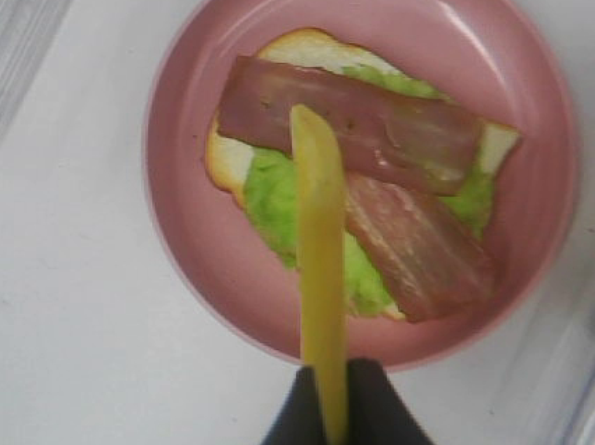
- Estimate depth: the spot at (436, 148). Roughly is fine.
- 320 mm
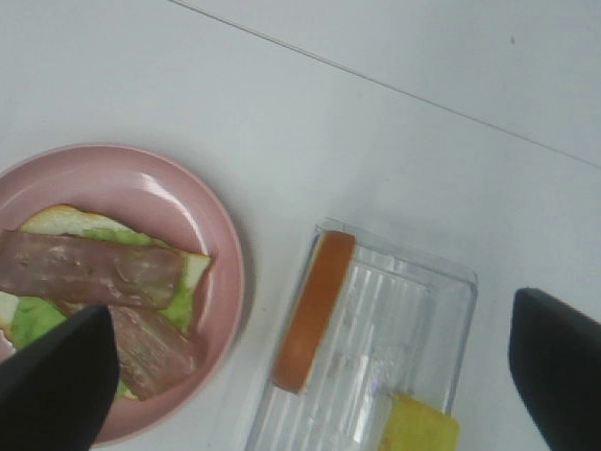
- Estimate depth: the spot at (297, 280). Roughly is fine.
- 423 mm
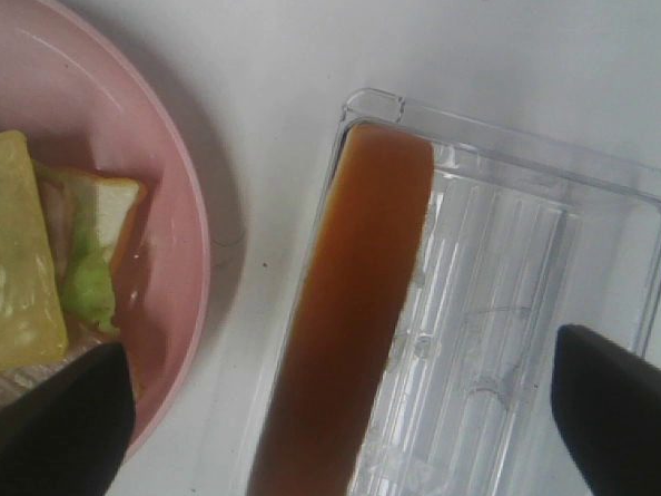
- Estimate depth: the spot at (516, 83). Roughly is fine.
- 259 mm
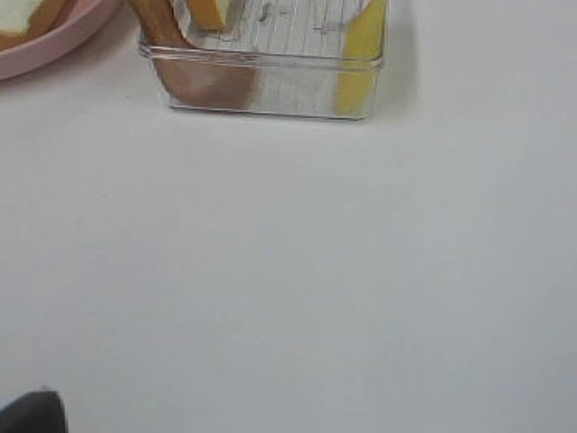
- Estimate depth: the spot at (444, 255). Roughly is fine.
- 392 mm
